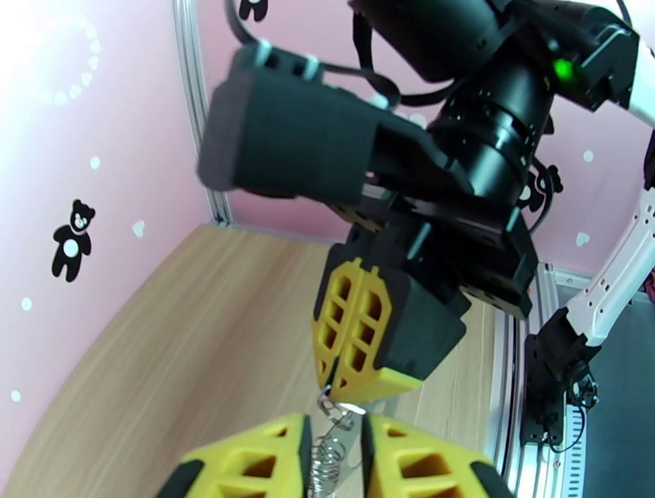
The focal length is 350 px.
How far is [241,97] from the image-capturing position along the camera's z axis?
73 mm

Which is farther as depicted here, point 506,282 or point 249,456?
point 506,282

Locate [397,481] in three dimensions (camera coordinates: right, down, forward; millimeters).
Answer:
(13, 46, 58)

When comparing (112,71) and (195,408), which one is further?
(112,71)

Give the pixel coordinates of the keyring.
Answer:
(327, 459)

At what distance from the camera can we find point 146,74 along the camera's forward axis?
1.805 feet

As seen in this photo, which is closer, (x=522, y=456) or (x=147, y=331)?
(x=522, y=456)

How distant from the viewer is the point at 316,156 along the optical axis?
8.7 cm

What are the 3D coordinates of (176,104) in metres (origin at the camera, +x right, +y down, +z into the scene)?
(-0.360, -0.346, 0.661)

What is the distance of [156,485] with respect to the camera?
0.336 m

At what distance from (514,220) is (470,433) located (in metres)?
0.395

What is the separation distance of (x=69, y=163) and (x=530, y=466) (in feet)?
2.824

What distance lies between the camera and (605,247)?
560mm

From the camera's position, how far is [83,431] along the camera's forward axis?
0.382 metres

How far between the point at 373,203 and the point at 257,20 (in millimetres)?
627

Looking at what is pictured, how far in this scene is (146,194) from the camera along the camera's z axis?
2.121 ft

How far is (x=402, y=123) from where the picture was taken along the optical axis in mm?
99

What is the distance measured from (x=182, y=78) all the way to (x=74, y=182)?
0.354 metres
